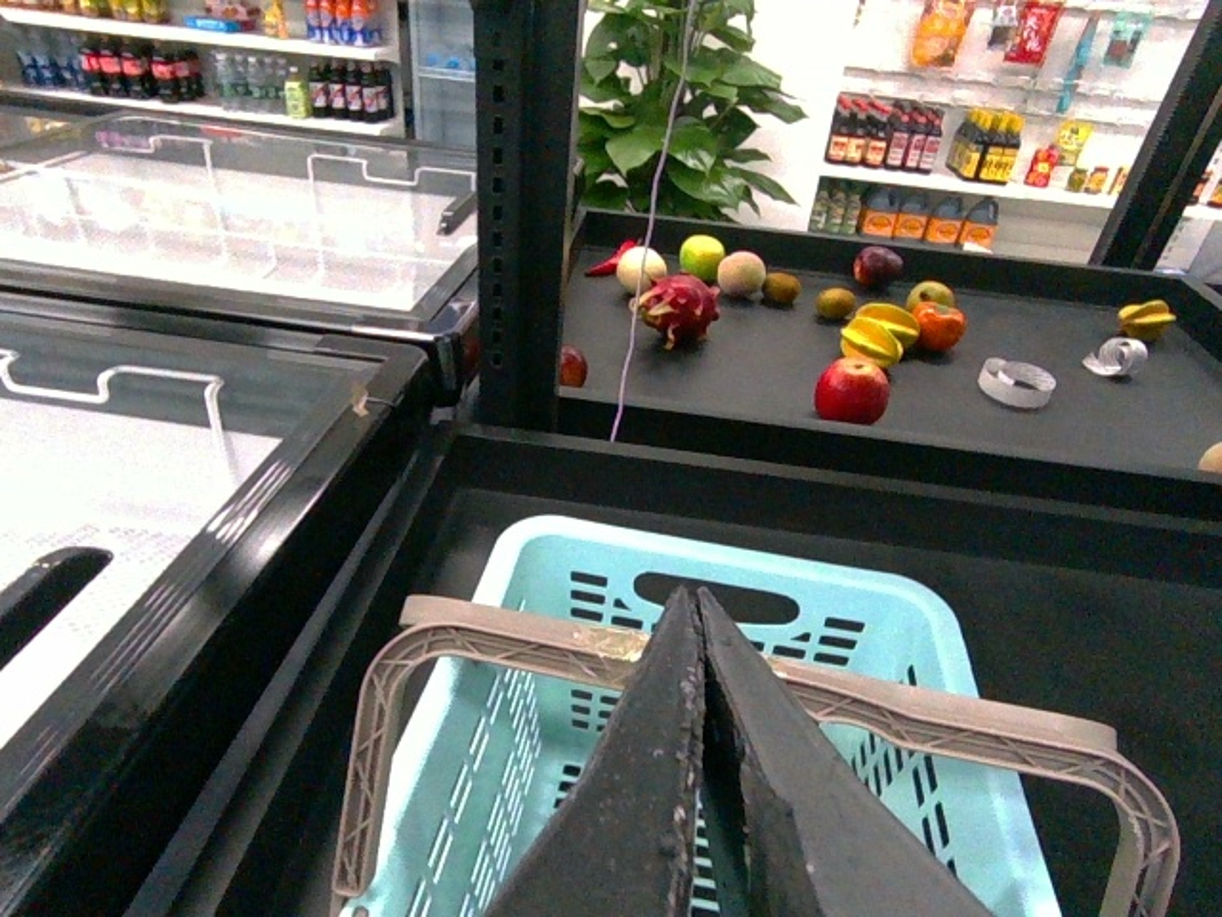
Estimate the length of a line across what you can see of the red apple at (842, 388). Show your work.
True size ≈ 9.2 cm
Endpoints: (817, 385), (889, 395)
Size in pixels = √((889 − 817)² + (395 − 385)²) = 73 px
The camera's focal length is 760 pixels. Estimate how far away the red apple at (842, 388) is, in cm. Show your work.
Distance from the camera = focal length × true size / size in pixels = 760 × 9.2 / 73 = 95.8 cm
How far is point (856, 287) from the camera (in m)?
1.423
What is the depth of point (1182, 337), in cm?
137.1
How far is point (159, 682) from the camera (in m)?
0.421
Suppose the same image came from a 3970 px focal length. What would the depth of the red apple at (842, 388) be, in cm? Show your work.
Distance from the camera = focal length × true size / size in pixels = 3970 × 9.2 / 73 = 500.3 cm
